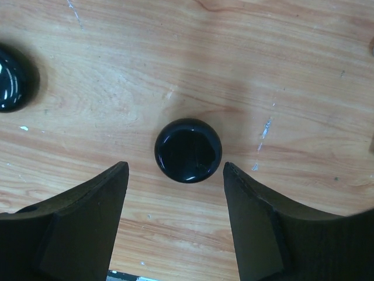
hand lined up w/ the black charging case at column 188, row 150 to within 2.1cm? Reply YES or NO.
YES.
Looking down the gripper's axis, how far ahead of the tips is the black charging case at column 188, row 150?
16mm.
